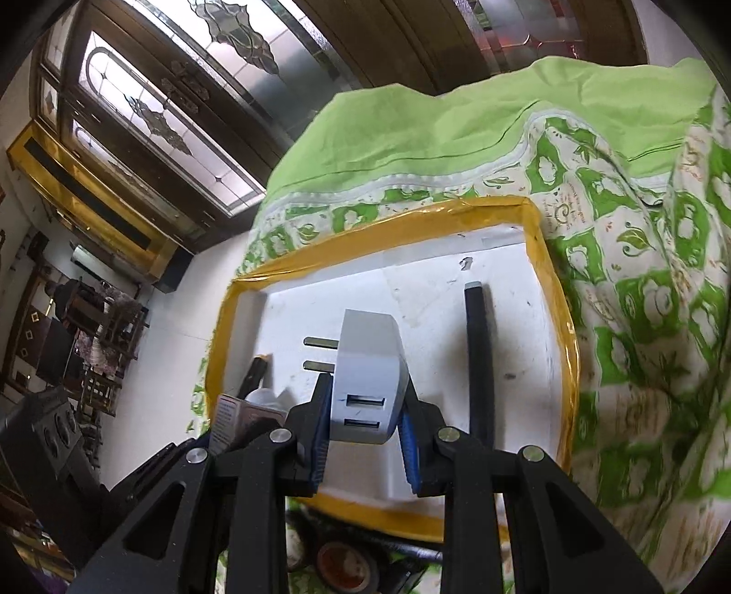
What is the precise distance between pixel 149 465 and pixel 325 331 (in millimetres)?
183

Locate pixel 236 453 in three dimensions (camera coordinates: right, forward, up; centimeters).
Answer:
(-3.9, 7.0, -4.4)

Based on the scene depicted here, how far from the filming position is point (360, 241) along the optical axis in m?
0.210

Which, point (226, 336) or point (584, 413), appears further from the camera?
point (226, 336)

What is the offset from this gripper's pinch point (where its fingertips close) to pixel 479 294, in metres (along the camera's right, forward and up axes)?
(0.071, 0.039, 0.045)

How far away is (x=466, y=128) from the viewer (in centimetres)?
23.7

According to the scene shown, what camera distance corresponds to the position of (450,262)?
20.0 centimetres

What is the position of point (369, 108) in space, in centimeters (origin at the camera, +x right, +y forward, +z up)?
(0.5, 27.4, 23.7)

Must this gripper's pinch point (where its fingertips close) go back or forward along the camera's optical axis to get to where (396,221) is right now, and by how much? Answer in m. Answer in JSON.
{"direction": "forward", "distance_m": 0.055}

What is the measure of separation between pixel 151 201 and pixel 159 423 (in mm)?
1729

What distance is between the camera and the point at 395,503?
0.496 feet

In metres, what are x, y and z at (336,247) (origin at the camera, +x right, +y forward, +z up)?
(-0.022, 0.221, 0.047)

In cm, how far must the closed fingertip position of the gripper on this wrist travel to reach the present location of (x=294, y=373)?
13.2

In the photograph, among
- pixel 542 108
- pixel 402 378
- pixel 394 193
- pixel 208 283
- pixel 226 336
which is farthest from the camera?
pixel 208 283

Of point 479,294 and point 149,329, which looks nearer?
point 479,294

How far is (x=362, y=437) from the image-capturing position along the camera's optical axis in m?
0.094

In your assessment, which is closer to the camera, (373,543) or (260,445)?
(260,445)

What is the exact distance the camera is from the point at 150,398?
1657 millimetres

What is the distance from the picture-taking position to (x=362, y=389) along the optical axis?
0.287 ft

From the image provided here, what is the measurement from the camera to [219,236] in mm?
1950

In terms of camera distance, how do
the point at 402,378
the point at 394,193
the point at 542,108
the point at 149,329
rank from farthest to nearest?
the point at 149,329, the point at 394,193, the point at 542,108, the point at 402,378

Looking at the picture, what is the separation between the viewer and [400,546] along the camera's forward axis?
0.407ft

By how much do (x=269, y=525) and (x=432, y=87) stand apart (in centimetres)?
104.1

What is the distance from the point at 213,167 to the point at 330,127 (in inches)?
56.60

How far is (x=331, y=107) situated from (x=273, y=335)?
282mm

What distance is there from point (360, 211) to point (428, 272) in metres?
0.087

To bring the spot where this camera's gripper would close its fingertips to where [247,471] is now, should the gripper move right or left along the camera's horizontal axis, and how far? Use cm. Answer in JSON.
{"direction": "left", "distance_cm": 3.2}
